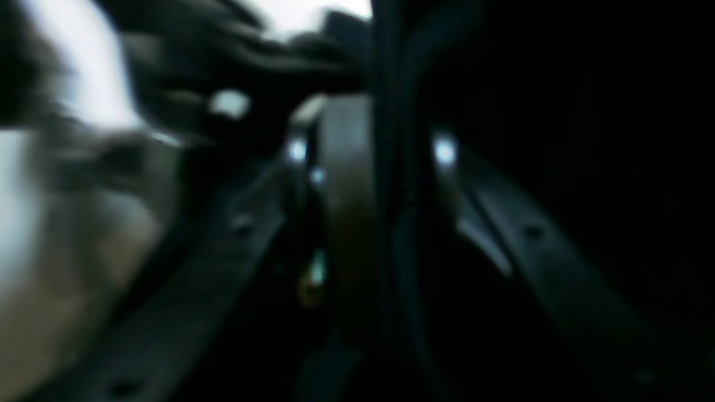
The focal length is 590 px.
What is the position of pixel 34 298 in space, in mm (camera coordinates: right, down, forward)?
(-123, 37, 232)

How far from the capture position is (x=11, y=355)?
0.740 ft

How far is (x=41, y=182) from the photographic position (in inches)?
9.83

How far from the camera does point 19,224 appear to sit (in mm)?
245

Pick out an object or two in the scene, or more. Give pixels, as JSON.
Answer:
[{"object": "black fabric", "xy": [616, 122]}]

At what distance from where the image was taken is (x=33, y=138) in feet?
0.850

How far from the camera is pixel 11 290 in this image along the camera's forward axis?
23.5cm

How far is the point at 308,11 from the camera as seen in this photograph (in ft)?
0.862

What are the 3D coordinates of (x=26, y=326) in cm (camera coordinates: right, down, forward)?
(-12.4, 4.7, 22.8)

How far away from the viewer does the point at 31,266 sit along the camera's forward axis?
0.778 feet

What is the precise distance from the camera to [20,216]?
9.68 inches
